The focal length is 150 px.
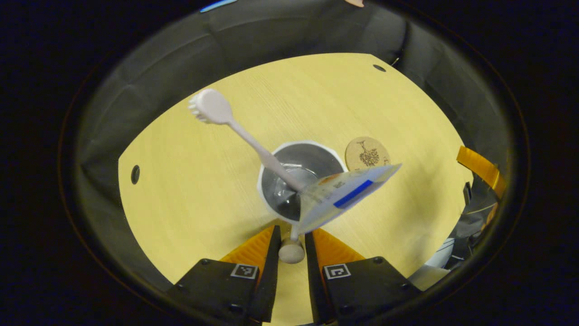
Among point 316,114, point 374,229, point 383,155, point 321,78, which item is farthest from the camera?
point 321,78

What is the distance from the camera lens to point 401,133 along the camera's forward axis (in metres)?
0.267

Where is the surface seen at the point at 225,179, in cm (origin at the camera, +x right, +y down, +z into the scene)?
(-12.1, 3.4, 25.3)

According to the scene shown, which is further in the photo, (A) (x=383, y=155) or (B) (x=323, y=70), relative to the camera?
(B) (x=323, y=70)

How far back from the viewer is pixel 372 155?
0.251 meters

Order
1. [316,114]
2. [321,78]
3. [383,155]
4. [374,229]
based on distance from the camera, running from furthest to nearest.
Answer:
[321,78] → [316,114] → [383,155] → [374,229]

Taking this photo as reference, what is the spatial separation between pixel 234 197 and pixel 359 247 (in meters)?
0.256

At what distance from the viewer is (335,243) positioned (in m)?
0.101

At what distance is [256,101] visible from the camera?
30.7 cm

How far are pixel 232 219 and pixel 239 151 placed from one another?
0.148m

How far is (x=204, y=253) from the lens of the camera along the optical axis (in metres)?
0.203

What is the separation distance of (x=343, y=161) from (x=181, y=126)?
41.9 cm

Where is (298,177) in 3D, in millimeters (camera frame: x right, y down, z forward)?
(15, 24, 231)

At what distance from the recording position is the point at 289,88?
0.316 metres

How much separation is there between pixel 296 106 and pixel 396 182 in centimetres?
28.6

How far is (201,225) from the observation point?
224 millimetres

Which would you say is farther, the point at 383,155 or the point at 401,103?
the point at 401,103

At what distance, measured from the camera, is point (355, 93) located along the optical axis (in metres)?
0.304

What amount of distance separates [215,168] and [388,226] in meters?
0.373

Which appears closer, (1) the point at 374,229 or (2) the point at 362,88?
(1) the point at 374,229

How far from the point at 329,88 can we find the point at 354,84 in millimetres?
91

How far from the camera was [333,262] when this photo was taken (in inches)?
2.92

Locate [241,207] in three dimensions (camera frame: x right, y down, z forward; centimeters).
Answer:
(-8.6, 8.7, 23.6)
